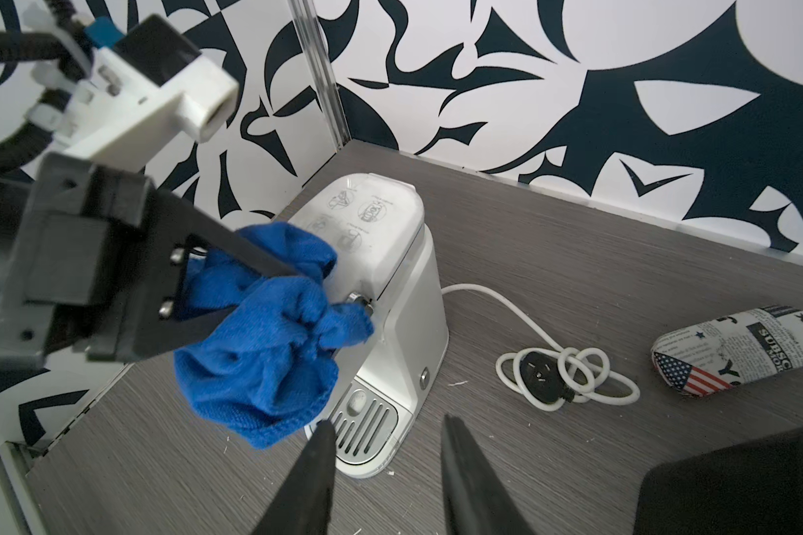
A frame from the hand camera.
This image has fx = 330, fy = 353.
<question>Measure the sideways offset of the crumpled blue cloth at (268, 369) from the jaws.</question>
<answer>left by 6.0 cm</answer>
<question>The gripper must shift which way to line up with the newsprint-patterned case at (741, 351), left or right?</question>
<answer>right</answer>
<question>I'd like the distance from the camera to the white coffee machine at (400, 263).</question>
<answer>24.4 cm</answer>
